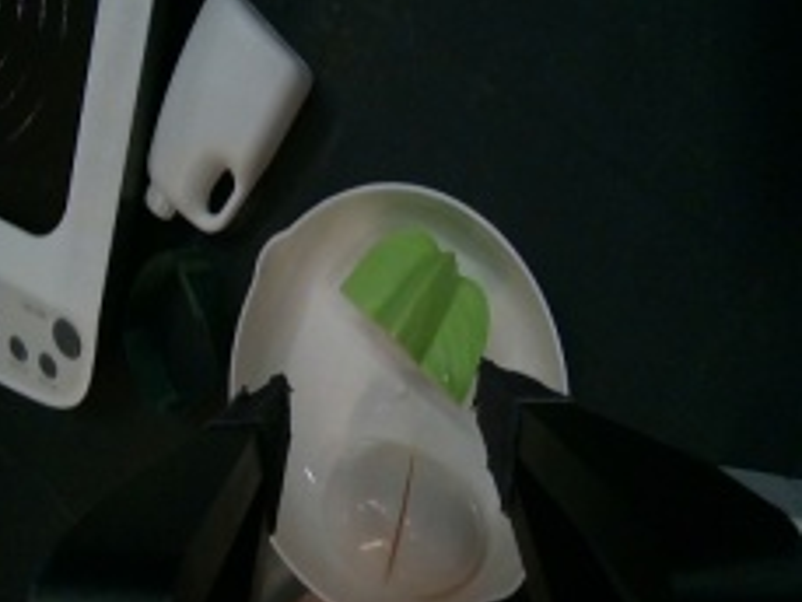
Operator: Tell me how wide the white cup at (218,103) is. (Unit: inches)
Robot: 1.7 inches
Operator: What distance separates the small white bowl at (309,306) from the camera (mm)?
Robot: 214 millimetres
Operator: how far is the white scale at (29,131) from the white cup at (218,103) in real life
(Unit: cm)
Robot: 7.6 centimetres
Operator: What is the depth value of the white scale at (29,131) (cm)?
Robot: 20.8 centimetres
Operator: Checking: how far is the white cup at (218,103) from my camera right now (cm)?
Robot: 19.7 centimetres
